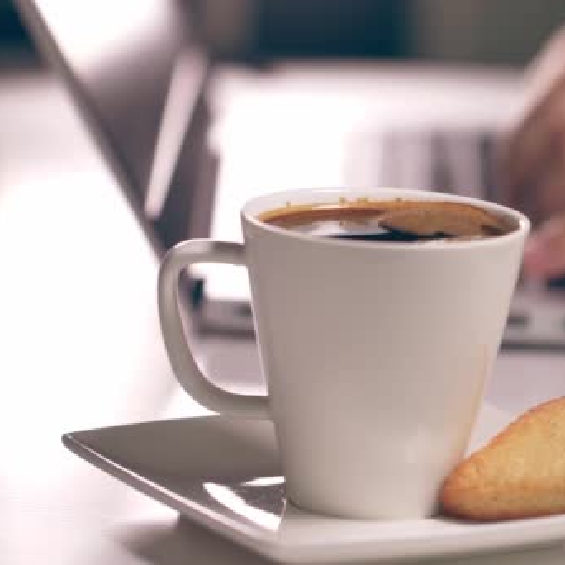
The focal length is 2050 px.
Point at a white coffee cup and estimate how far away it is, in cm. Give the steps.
Location: (359, 351)
Opposite edges: (184, 242), (465, 440)
Span in the image = √((465 - 184)² + (440 - 242)²) = 344 px
Actual span ≈ 8.8 cm
Distance = focal length × actual span / span in the image = 2050 × 8.8 / 344 = 52.4 cm
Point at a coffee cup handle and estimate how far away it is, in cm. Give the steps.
Location: (177, 327)
Opposite edges: (180, 243), (218, 412)
Span in the image = √((218 - 180)² + (412 - 243)²) = 173 px
Actual span ≈ 4.6 cm
Distance = focal length × actual span / span in the image = 2050 × 4.6 / 173 = 54.5 cm
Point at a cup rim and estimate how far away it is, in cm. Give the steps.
Location: (387, 194)
Opposite edges: (242, 210), (529, 223)
Span in the image = √((529 - 242)² + (223 - 210)²) = 287 px
Actual span ≈ 7.5 cm
Distance = focal length × actual span / span in the image = 2050 × 7.5 / 287 = 53.6 cm
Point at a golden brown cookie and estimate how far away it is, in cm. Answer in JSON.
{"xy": [562, 463], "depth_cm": 53.0}
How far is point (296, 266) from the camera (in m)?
0.52
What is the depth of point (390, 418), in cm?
52.9
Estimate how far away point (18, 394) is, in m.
0.67
